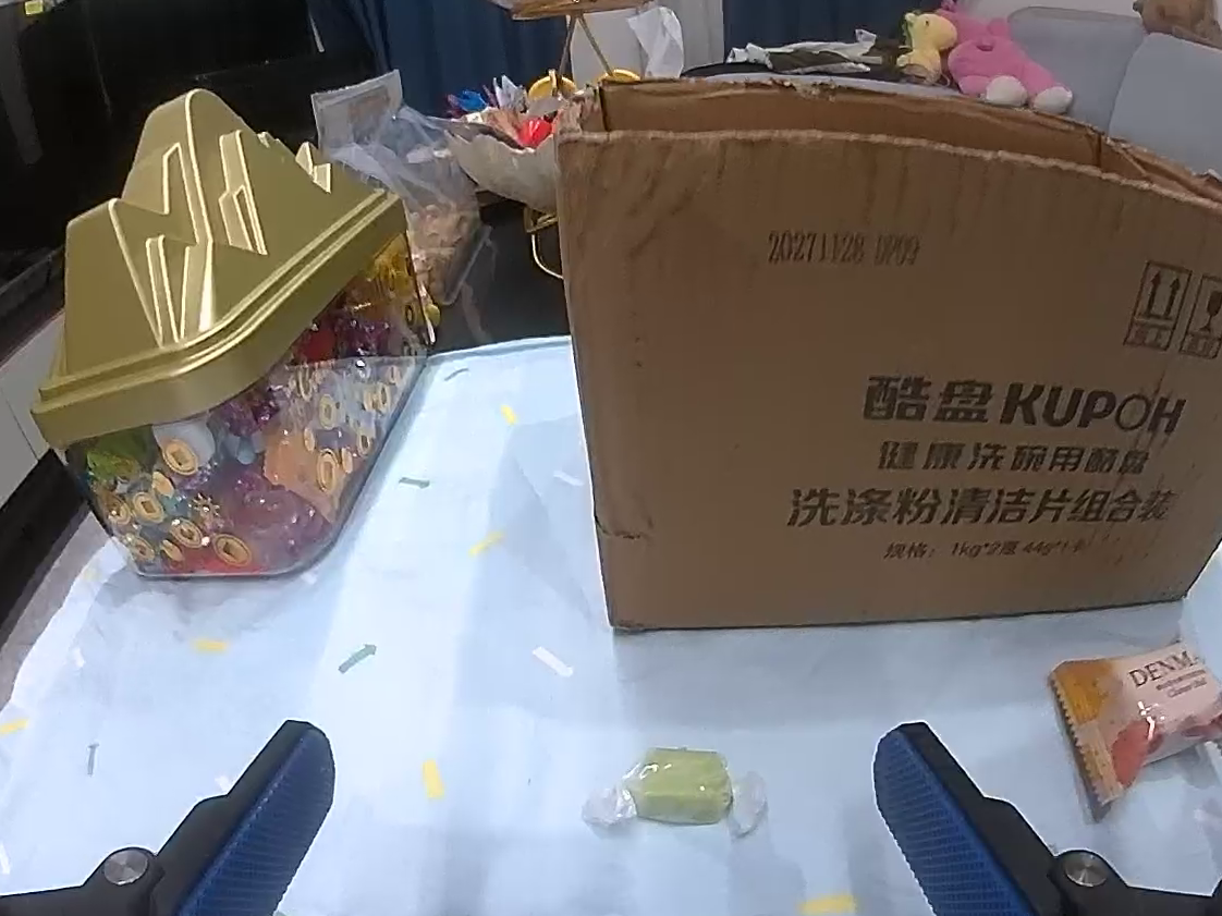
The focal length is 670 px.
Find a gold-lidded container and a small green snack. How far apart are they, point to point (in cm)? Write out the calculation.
Gold-lidded container: pixel (249, 330), depth ≈ 19.7 cm
Small green snack: pixel (679, 788), depth ≈ 16.6 cm
Offset in the image plane ≈ 19.5 cm
Depth offset = 19.7 − 16.6 = 3.1 cm
Total distance = √(offset in the image plane² + depth offset²) = √(19.5² + 3.1²) = 19.7 cm
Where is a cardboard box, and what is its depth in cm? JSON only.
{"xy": [896, 355], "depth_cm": 13.8}
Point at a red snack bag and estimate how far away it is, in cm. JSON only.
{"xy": [1139, 709], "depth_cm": 14.2}
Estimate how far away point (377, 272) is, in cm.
29.8
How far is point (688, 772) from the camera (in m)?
0.169
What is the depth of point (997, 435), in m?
0.150
